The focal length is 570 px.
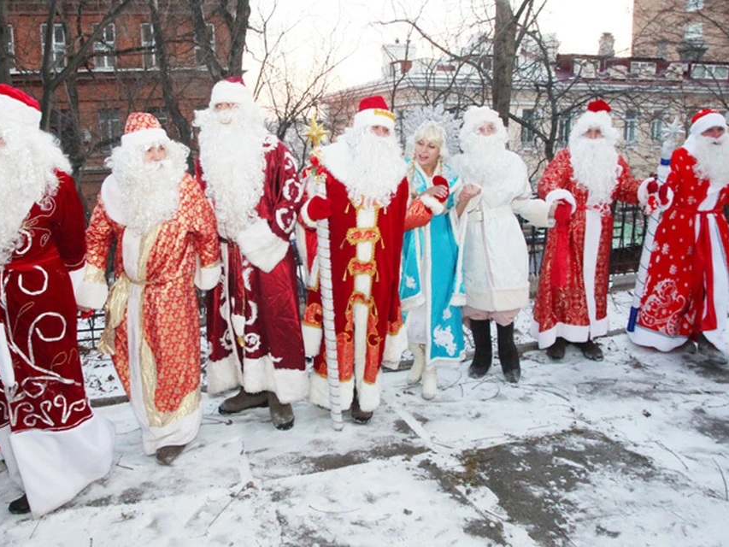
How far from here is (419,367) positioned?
4417mm

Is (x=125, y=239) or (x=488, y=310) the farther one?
(x=488, y=310)

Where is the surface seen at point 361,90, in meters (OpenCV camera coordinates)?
(-0.06, -4.17, 13.07)

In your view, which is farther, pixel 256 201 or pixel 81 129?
pixel 81 129

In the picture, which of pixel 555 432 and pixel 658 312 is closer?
pixel 555 432

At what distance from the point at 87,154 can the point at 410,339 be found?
6.07m

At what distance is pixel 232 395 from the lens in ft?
14.1

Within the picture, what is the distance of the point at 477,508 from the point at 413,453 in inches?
23.6

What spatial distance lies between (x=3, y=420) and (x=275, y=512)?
144cm

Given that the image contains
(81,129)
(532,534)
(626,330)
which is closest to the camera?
(532,534)

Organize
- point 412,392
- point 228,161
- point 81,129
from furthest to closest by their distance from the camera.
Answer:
1. point 81,129
2. point 412,392
3. point 228,161

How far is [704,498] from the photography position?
2.93 m

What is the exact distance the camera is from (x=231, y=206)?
10.9 ft

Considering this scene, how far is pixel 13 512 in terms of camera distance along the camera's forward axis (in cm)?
278

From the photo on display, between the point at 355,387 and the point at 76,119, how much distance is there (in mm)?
6998

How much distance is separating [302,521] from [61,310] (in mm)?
1558

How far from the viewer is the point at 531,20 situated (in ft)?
24.2

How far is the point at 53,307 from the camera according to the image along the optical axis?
2.75m

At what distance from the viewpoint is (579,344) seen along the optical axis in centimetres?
501

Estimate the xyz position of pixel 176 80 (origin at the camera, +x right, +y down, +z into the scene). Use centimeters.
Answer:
(-306, -313, 923)

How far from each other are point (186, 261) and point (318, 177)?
908mm

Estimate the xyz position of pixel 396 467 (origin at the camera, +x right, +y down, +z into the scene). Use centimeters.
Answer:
(18, 108, 319)

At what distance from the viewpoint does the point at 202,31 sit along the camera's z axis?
6.63 meters
